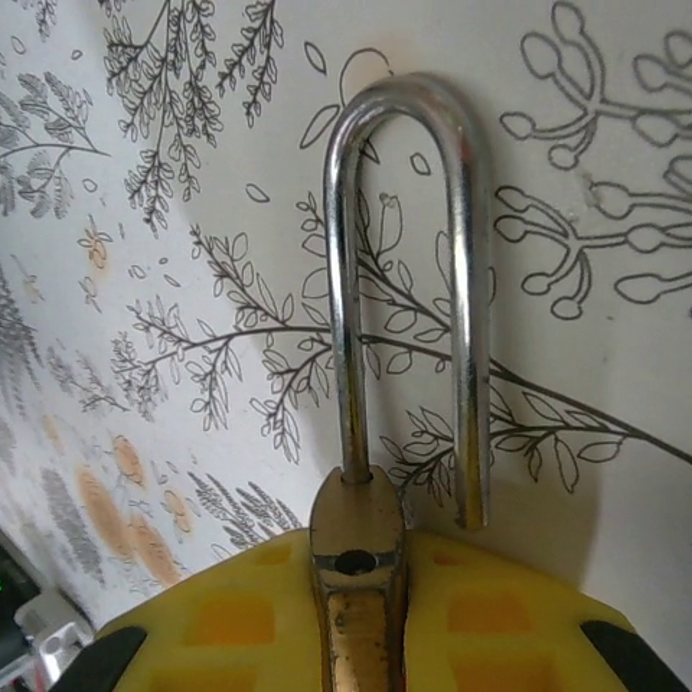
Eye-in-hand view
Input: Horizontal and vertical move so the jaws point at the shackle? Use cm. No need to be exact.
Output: 1 centimetre right and 7 centimetres up.
